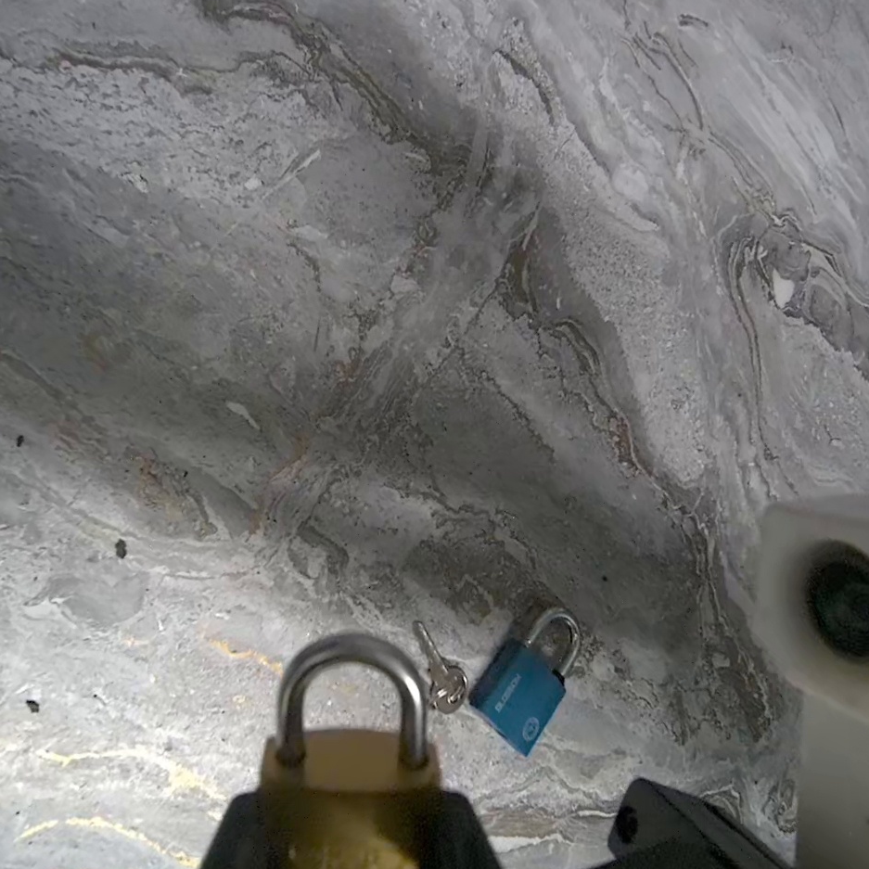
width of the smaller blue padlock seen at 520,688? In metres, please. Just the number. 0.036
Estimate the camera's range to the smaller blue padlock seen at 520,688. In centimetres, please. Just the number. 27.4
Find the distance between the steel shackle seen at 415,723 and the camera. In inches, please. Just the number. 3.5
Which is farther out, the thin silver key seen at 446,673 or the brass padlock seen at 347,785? thin silver key
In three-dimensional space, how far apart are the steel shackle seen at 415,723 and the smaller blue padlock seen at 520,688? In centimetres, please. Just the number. 20.3
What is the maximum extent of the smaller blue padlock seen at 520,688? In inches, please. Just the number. 2.5
